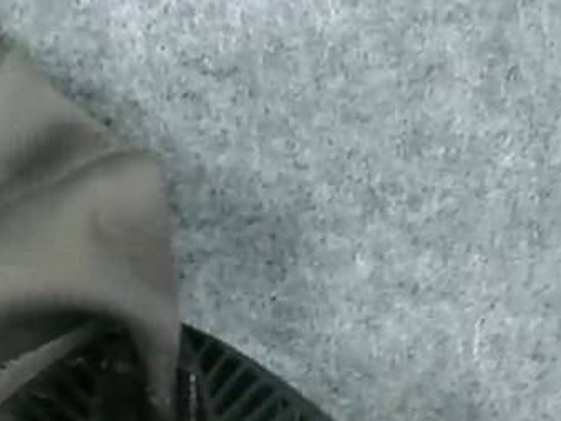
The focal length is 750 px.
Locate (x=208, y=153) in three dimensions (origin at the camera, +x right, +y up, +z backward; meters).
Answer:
(-0.014, 0.011, -0.144)

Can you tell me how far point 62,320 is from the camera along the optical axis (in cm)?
13.1

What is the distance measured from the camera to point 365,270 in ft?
0.50

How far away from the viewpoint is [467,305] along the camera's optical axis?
157 mm

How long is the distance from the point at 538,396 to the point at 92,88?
0.11 m

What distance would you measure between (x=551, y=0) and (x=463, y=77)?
24 mm

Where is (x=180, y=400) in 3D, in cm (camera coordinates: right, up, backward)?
(-1.6, -3.1, -12.1)

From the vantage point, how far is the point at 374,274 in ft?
0.50

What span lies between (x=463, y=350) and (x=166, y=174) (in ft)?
0.23

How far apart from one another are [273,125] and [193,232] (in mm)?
26

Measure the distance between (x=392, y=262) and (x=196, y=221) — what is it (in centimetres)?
4.0

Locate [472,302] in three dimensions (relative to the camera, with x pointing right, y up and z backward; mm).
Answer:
(39, -19, -157)

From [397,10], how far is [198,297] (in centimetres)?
6.8

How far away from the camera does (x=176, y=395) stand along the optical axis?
0.12 meters

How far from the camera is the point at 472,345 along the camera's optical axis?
157mm

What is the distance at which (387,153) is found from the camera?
0.498ft

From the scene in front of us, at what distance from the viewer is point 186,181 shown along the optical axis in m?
0.14

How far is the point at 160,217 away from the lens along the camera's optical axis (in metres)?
0.14
